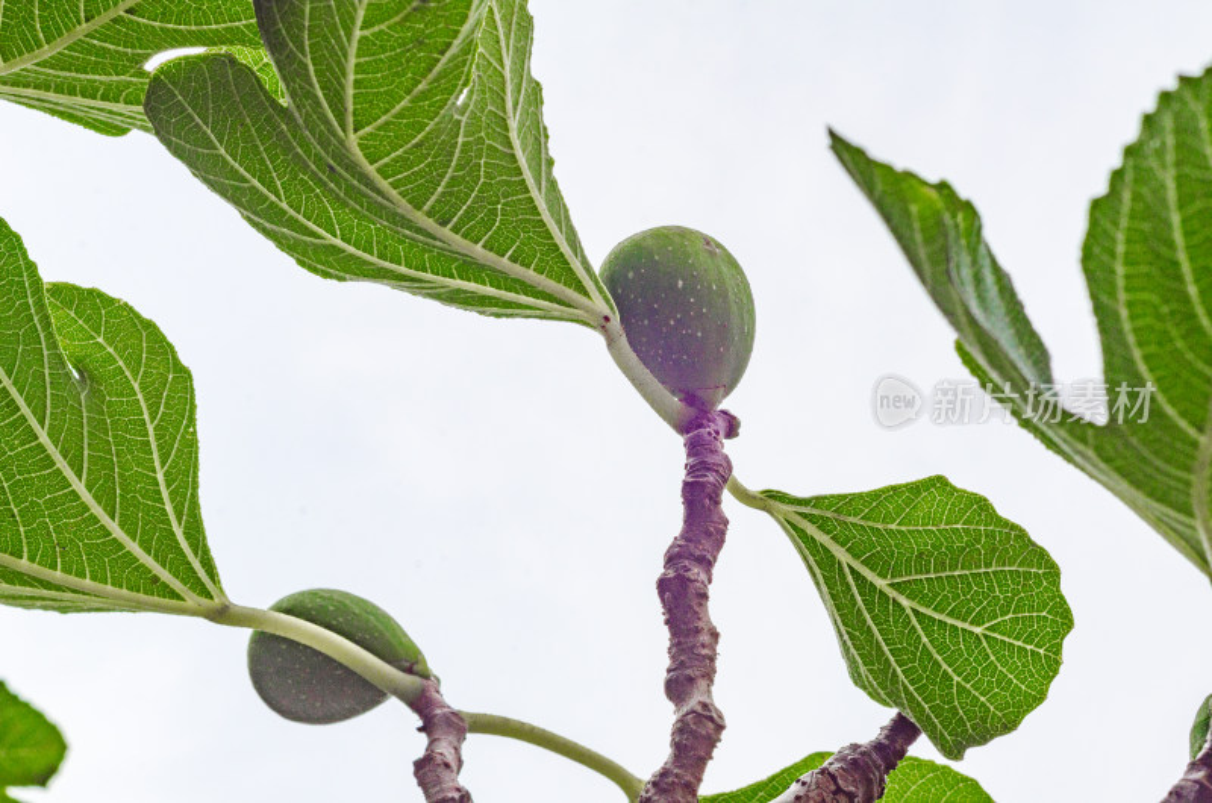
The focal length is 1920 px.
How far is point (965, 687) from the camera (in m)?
0.501
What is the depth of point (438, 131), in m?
0.455
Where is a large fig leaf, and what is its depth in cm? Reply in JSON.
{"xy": [932, 602], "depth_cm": 51.0}
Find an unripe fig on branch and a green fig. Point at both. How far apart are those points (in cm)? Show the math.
Unripe fig on branch: pixel (317, 671), depth ~ 48.7 cm
Green fig: pixel (684, 311), depth ~ 49.3 cm
Gap in the image plane ~ 13.1 cm
Depth gap = 49.3 - 48.7 = 0.6 cm
Distance = sqrt(gap in the image plane**2 + depth gap**2) = sqrt(13.1**2 + 0.6**2) = 13.1 cm
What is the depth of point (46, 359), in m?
0.475
